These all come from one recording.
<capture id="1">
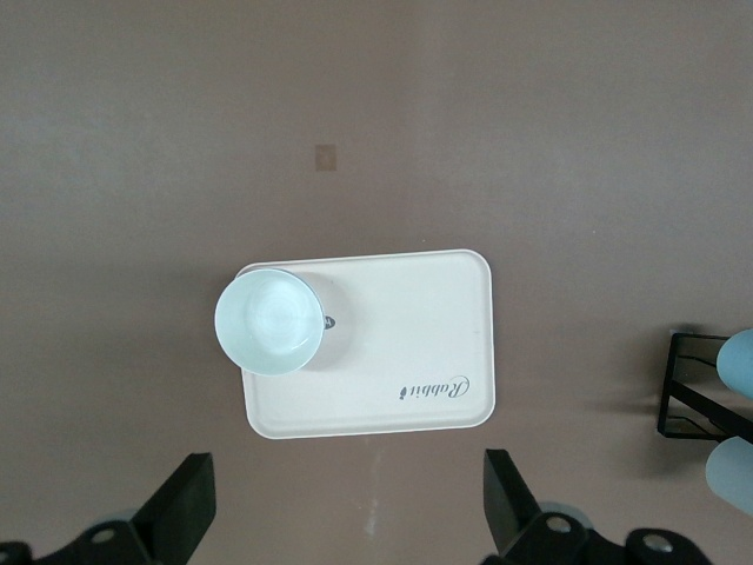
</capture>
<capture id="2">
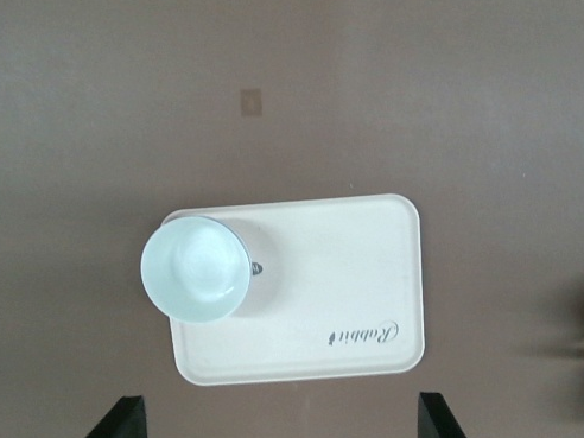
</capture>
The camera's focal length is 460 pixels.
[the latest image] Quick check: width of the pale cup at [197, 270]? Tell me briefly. Around 11.9 cm, I'd say.
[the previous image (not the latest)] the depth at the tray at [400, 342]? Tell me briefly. About 55.8 cm from the camera.
